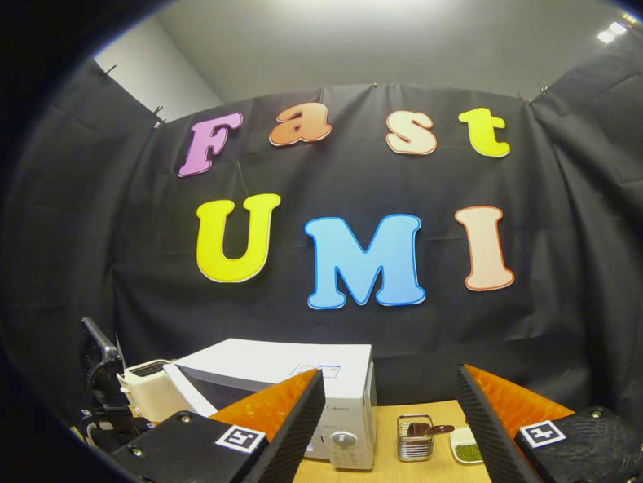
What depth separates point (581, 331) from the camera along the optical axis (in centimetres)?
47.2

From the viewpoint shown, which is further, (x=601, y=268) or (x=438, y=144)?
(x=438, y=144)

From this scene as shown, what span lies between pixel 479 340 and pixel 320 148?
0.874 metres

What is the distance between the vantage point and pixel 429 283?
686 mm

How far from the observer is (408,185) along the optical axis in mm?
774

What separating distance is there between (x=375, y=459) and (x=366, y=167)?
2.966ft

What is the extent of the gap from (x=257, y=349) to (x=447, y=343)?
0.526m

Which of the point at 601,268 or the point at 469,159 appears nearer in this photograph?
the point at 601,268

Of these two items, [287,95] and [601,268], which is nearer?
[601,268]

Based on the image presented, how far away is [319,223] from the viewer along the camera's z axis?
789 millimetres

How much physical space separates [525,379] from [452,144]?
95.5 cm

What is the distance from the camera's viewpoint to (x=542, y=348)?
528 mm

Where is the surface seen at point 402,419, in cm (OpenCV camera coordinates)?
(14.6, 42.9, 41.3)

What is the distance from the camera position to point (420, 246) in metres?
0.721

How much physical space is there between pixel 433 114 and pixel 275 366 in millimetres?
1048

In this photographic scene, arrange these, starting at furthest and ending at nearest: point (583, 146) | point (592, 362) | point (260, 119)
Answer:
point (260, 119), point (583, 146), point (592, 362)

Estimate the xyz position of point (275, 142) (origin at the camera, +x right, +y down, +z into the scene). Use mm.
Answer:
(-186, -410, 898)

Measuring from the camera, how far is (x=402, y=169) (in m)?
0.791

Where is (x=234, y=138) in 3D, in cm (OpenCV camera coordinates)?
(-37.2, -46.4, 94.2)

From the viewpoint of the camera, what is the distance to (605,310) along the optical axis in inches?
15.42

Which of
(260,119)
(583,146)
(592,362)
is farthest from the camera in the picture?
(260,119)

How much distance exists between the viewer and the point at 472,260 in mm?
674

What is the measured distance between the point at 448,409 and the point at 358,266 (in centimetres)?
53.7
